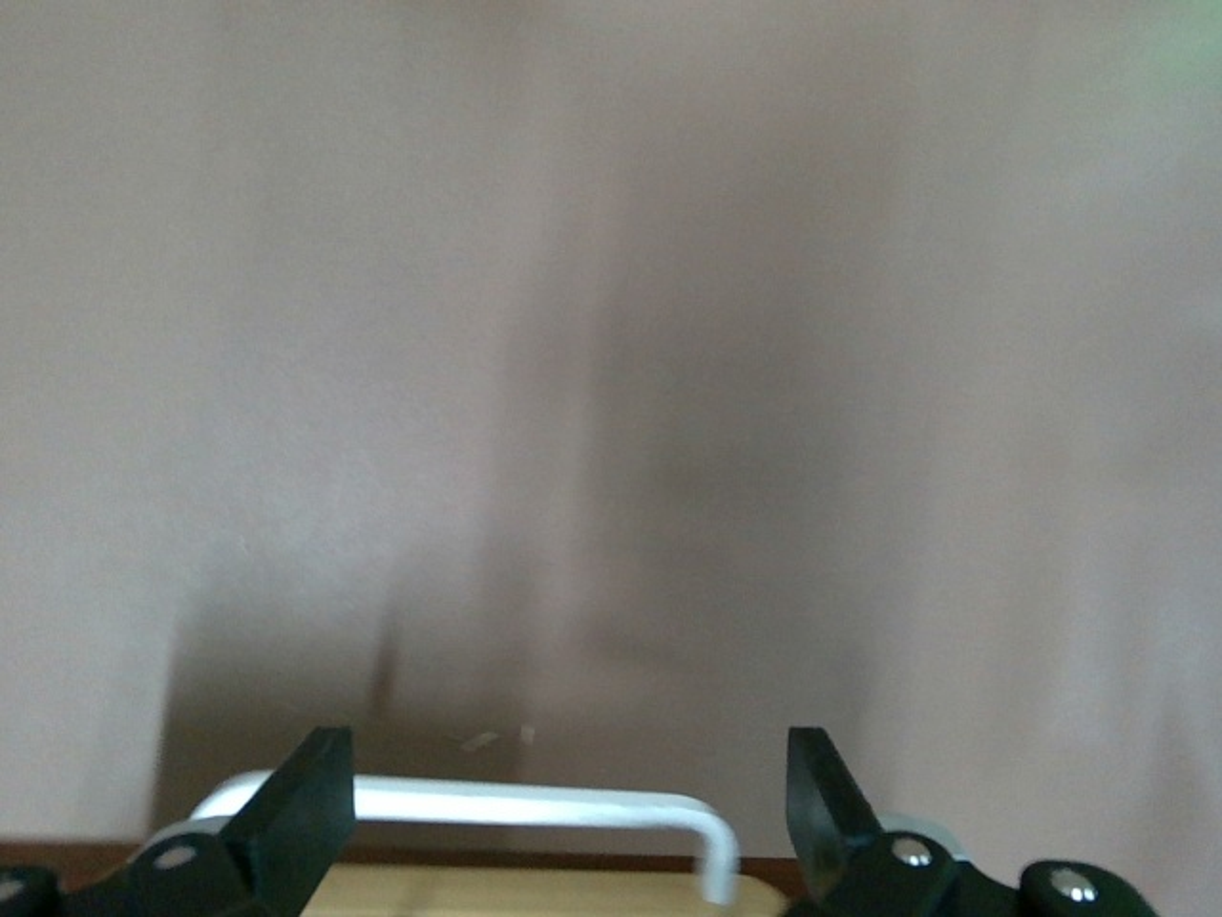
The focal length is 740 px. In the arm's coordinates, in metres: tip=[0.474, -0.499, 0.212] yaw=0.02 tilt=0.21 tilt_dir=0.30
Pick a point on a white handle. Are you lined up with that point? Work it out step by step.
White handle: pixel (384, 797)
Spot straight below the gripper: (509, 577)
Gap right in the picture: about -0.051 m
Gap up in the picture: about -0.051 m
Picture right, in the arm's axes = (cos(yaw), sin(yaw)) = (cos(0.02), sin(0.02)) = (1.000, 0.020)
Picture up, in the arm's axes = (-sin(yaw), cos(yaw)) = (-0.020, 1.000)
Move = gap right * picture right + gap up * picture up = -0.051 * (1.000, 0.020) + (-0.051) * (-0.020, 1.000) = (-0.050, -0.052) m
Target = tip + move = (0.474, -0.499) + (-0.050, -0.052) = (0.424, -0.551) m
Length of the move = sqrt((-0.050)^2 + (-0.052)^2) = 0.072 m
Lined up (within 0.02 m)? 0.072 >= 0.02, so no
